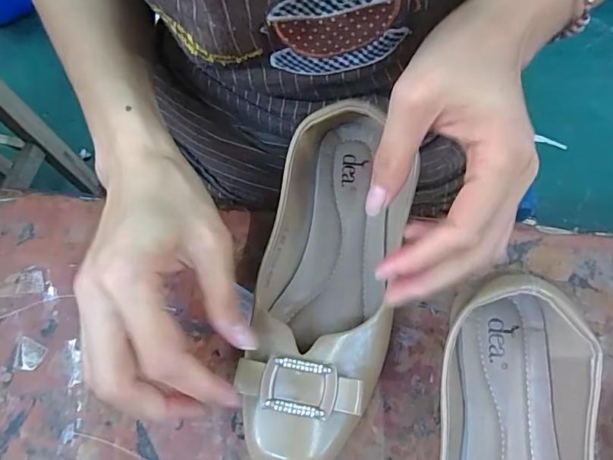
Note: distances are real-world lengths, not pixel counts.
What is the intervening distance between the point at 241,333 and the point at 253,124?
0.18 meters

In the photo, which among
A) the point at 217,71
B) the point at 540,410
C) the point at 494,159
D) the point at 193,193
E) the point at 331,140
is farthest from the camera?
the point at 331,140

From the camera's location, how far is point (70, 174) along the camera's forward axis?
962mm

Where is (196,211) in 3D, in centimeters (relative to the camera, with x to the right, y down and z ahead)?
(-5.5, -0.9, 22.7)

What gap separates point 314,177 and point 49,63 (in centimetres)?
142.6

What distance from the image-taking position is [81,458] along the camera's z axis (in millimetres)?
270

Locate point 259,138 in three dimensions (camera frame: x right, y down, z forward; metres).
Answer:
(-0.037, -0.071, 0.354)

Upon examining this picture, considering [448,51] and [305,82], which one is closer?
[448,51]

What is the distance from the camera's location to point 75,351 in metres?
0.30

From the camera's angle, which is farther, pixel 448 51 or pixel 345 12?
pixel 345 12

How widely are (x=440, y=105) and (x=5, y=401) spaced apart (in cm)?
31.5

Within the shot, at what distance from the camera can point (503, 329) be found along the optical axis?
274 mm

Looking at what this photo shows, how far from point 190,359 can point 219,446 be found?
0.10 m

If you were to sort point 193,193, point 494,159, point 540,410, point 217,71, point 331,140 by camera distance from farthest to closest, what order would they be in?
1. point 331,140
2. point 217,71
3. point 540,410
4. point 193,193
5. point 494,159

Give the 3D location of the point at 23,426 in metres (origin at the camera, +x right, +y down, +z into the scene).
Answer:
(-0.177, 0.123, 0.281)

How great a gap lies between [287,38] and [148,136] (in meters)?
0.10

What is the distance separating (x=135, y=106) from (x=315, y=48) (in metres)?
0.11

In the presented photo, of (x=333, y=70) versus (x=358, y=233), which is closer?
(x=333, y=70)

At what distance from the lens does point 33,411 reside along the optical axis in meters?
0.28

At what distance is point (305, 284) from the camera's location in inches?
11.75

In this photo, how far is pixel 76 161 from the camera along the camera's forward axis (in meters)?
1.01

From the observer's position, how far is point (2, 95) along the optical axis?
77.0 centimetres

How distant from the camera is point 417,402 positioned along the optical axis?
276 millimetres
